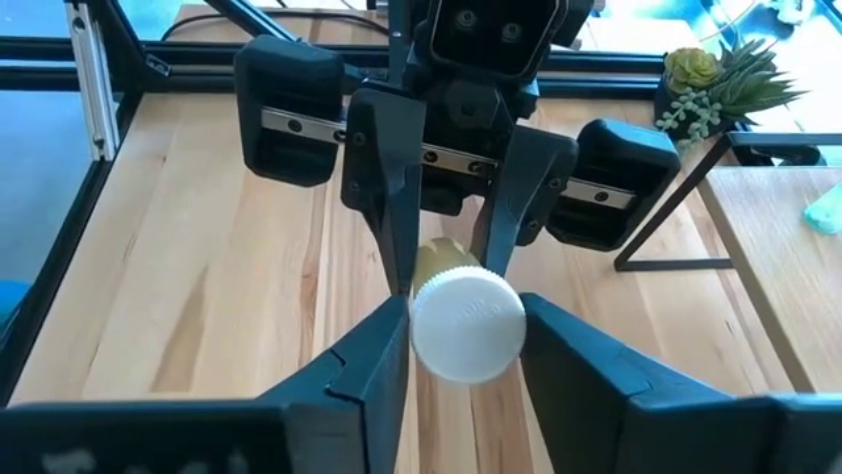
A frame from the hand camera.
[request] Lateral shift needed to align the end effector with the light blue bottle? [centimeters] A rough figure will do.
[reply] Right 25 cm.
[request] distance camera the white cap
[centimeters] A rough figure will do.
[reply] 10 cm.
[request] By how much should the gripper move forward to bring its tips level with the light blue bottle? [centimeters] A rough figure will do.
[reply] 17 cm.
